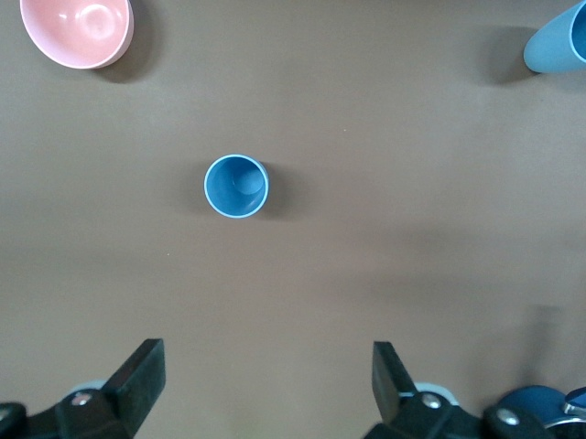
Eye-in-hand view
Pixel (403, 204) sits 54.6 cm from the camera.
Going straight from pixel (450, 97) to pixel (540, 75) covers 13.0 cm.
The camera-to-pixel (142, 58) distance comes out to 50.3 cm.
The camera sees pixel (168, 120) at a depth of 52.2 cm.
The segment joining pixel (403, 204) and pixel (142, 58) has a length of 44.0 cm.
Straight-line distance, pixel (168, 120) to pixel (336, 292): 37.3 cm.
